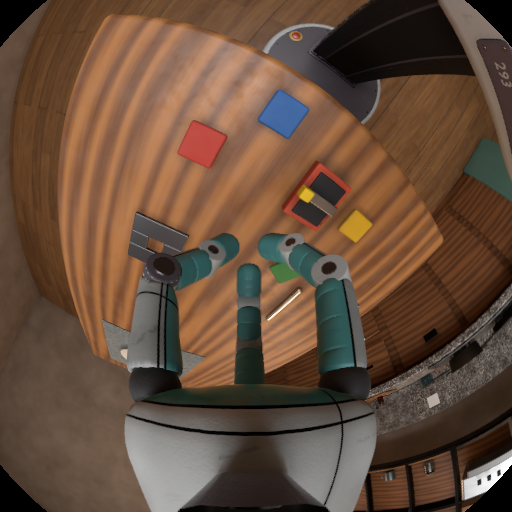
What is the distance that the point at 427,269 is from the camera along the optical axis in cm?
105.6

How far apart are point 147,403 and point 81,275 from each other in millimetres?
627

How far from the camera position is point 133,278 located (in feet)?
1.417

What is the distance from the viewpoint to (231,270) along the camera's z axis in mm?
421

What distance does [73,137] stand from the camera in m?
0.209

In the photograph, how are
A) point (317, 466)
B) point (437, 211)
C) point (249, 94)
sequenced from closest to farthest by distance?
point (317, 466) < point (249, 94) < point (437, 211)

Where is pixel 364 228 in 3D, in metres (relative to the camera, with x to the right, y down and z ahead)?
(0.213, -0.054, 0.349)

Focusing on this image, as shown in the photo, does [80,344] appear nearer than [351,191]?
No

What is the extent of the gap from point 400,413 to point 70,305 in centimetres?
390.7

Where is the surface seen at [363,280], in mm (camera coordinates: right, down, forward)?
(276, 63, 458)

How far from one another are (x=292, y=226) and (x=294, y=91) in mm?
232

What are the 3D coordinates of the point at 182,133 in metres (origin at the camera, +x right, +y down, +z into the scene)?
(-0.110, -0.184, 0.246)

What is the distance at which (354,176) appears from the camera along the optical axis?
0.966 feet

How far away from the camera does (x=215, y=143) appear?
0.828 ft

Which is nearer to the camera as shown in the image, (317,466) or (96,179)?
(317,466)

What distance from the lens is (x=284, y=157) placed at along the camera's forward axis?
0.278 metres

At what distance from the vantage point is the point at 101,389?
1587 mm

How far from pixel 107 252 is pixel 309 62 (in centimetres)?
90.0

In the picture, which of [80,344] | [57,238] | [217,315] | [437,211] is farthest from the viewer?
[80,344]

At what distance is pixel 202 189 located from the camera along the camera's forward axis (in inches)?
12.08

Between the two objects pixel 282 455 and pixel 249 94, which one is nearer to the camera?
pixel 282 455

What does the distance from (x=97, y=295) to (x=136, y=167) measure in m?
0.455

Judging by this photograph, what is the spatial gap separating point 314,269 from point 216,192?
27.5cm
